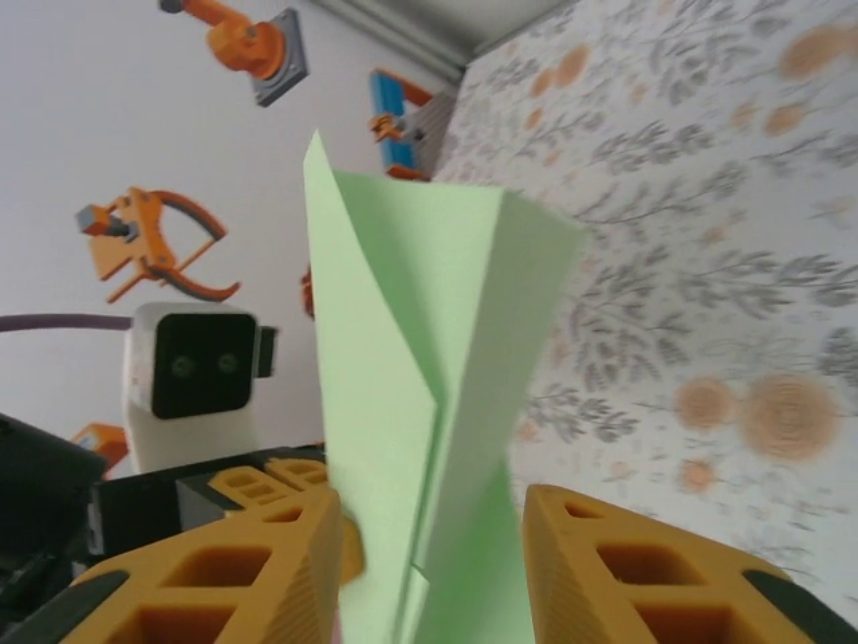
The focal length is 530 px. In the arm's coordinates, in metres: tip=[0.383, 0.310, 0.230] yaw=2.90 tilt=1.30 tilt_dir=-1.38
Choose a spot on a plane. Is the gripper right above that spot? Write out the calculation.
Plane: pixel (429, 348)
Spot straight below the gripper: right of the picture
Offset right in the picture ≈ -0.017 m
Offset up in the picture ≈ 0.047 m
Picture right, in the arm's axes = (cos(yaw), sin(yaw)) = (cos(2.90), sin(2.90)) = (-0.971, 0.239)
Picture up, in the arm's axes = (-sin(yaw), cos(yaw)) = (-0.239, -0.971)
Move = offset right * picture right + offset up * picture up = -0.017 * (-0.971, 0.239) + 0.047 * (-0.239, -0.971) = (0.005, -0.050) m
Goal = tip + move = (0.383, 0.310) + (0.005, -0.050) = (0.388, 0.260) m
Length of the move = sqrt(0.005^2 + (-0.050)^2) = 0.050 m
Lined up (within 0.02 m)? 0.050 >= 0.02, so no
